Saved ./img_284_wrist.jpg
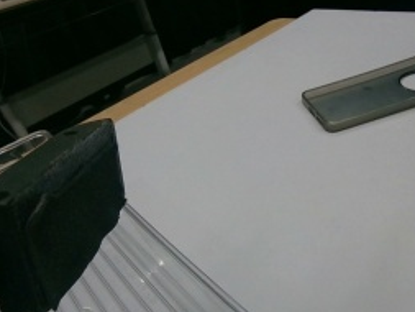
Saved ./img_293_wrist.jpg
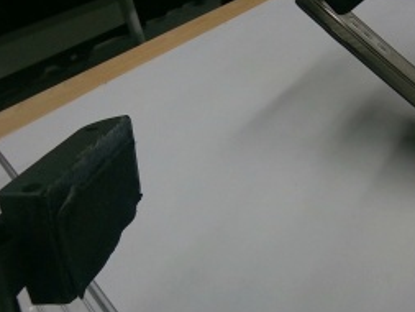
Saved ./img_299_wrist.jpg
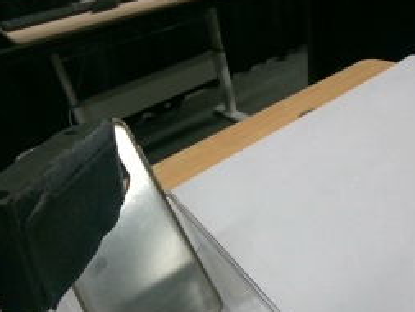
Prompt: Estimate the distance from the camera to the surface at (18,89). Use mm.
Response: 1843

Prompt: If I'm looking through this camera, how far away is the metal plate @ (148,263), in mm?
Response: 262

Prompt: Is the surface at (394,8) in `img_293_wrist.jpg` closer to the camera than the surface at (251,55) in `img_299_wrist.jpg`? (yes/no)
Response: Yes.

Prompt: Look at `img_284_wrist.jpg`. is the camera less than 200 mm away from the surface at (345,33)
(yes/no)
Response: No.

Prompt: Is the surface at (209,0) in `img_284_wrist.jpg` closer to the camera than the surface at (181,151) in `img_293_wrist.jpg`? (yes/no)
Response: No.

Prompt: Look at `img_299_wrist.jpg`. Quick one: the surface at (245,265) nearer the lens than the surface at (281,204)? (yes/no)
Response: Yes.

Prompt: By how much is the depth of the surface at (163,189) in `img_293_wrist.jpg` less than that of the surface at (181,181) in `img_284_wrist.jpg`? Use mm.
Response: 51

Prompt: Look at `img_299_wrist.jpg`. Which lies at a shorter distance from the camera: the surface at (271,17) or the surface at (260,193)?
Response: surface at (260,193)

